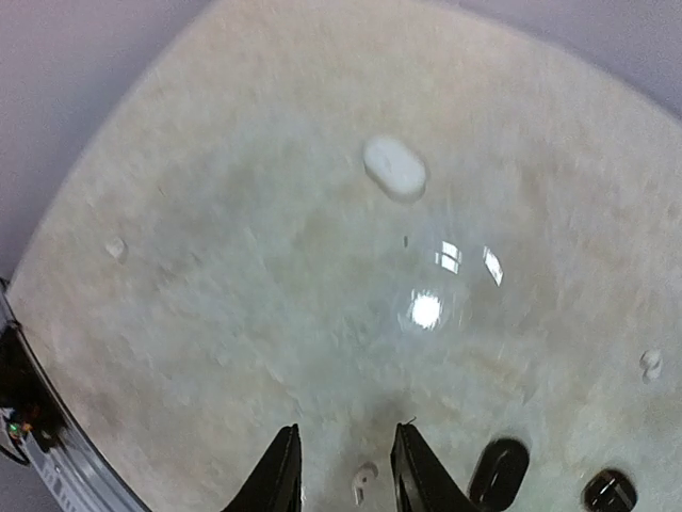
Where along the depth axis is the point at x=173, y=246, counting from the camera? About 36.1cm
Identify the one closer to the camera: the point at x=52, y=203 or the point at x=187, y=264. The point at x=187, y=264
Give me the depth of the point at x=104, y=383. About 33.2cm
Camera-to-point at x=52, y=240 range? About 41.0cm
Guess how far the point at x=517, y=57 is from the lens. About 35.4cm
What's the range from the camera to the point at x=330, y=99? About 37.7cm
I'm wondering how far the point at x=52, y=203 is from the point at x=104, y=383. About 30.4cm
